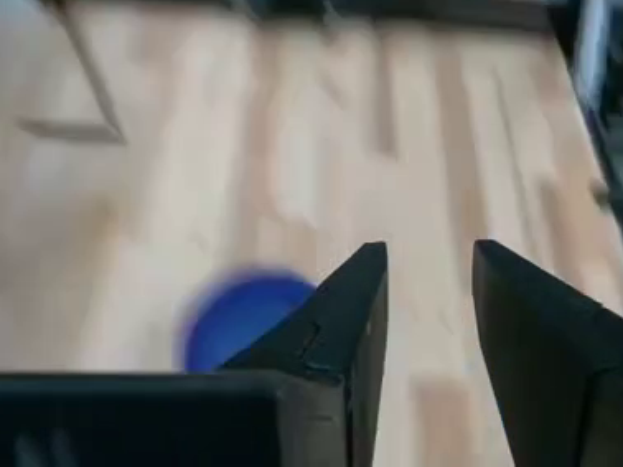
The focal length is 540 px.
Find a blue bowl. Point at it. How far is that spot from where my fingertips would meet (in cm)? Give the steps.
Where the fingertips would meet: at (435, 269), depth ~ 11.0 cm
Blue bowl: at (252, 302), depth ~ 45.6 cm
Ahead = object depth - fingertip depth = 45.6 - 11.0 = 34.6 cm
Right of the fingertips ~ -12.4 cm
Down from the fingertips ~ 9.0 cm
Total distance = sqrt(ahead**2 + right**2 + down**2) = sqrt(34.6**2 + (-12.4)**2 + 9.0**2) = 37.8 cm
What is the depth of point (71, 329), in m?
0.439
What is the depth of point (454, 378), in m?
0.458
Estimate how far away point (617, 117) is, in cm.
87.1
